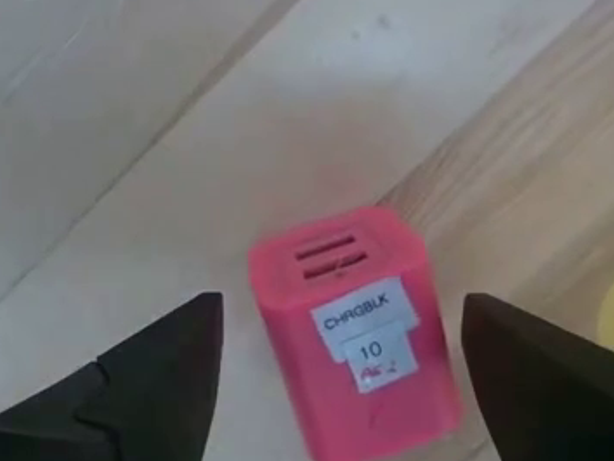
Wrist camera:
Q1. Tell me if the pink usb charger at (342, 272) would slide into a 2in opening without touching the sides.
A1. Yes

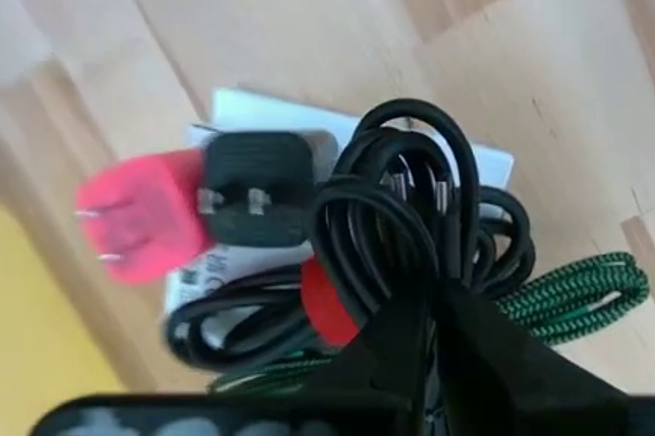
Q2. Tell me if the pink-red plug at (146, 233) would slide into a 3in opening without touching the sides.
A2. Yes

